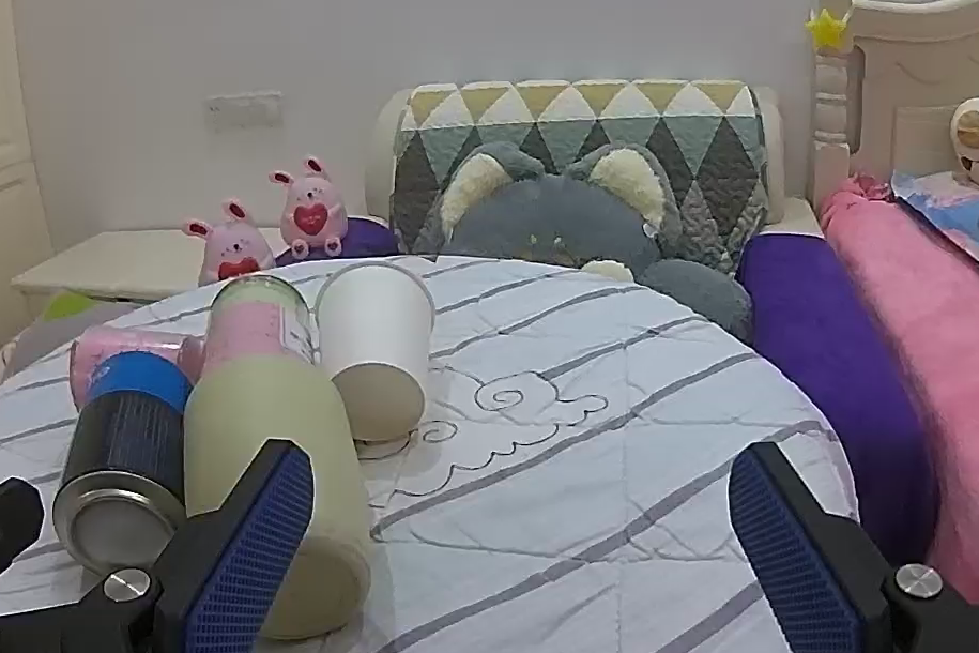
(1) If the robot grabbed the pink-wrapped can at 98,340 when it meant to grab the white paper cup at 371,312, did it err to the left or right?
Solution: left
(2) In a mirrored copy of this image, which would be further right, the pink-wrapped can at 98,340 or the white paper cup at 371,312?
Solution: the pink-wrapped can
